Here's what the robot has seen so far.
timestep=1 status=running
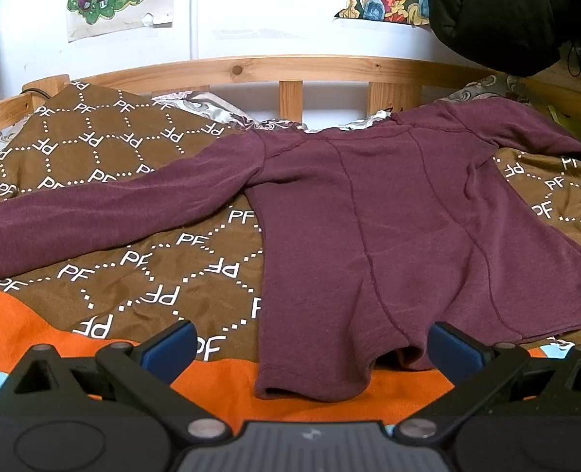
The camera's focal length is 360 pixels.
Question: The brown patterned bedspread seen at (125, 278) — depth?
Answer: 32.9 centimetres

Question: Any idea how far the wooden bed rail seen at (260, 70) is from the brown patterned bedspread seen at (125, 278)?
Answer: 50.6 centimetres

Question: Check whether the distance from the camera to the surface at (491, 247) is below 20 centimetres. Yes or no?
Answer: no

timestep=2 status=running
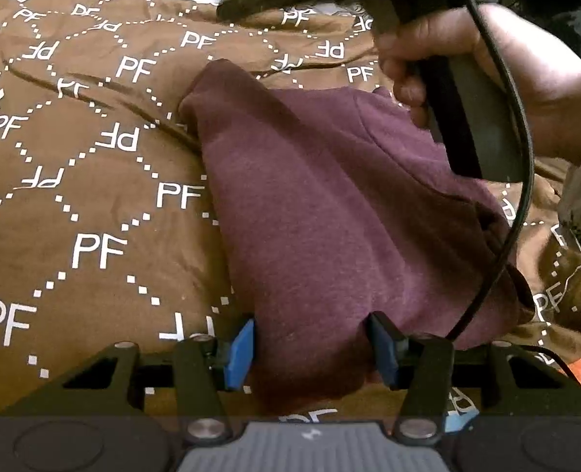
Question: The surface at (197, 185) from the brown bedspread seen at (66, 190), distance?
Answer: 9.4 centimetres

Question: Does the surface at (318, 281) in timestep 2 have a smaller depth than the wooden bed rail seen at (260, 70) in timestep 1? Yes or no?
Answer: yes

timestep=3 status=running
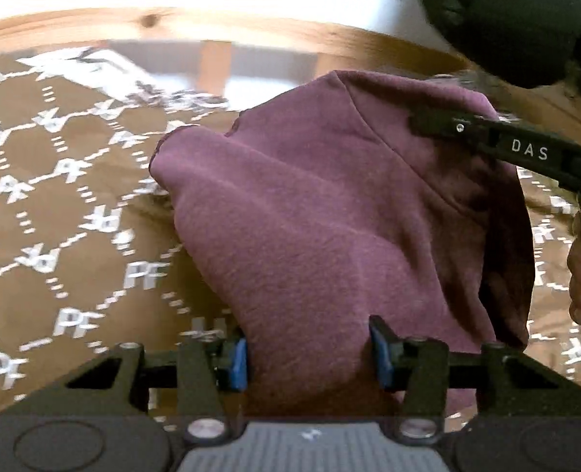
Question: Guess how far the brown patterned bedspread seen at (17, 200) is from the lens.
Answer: 26.5 centimetres

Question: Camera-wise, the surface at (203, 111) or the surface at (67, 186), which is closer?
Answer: the surface at (67, 186)

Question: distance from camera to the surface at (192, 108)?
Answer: 44.1 centimetres

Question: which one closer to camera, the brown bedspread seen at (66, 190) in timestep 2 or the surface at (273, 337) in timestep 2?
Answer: the surface at (273, 337) in timestep 2

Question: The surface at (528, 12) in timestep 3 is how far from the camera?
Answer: 29.3 centimetres

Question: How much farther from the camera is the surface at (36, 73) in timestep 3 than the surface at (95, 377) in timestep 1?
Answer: 23.5 centimetres

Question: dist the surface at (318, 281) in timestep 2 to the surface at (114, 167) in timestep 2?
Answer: 16.9 centimetres

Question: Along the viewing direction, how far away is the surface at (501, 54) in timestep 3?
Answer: 36.3 centimetres

